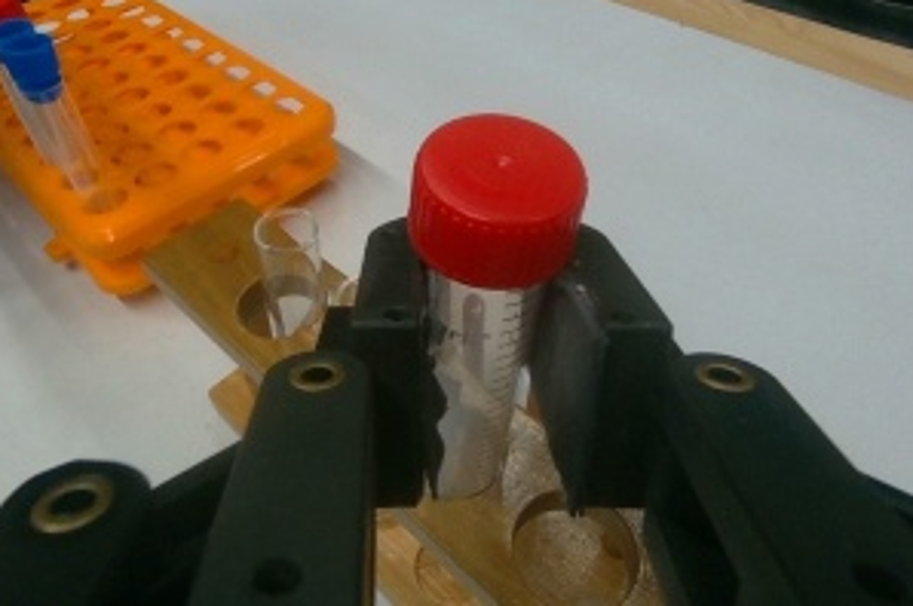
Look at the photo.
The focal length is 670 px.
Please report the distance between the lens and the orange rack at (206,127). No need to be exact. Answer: 0.30 m
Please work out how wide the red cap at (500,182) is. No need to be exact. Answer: 0.02 m
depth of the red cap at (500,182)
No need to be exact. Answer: 0.07 m
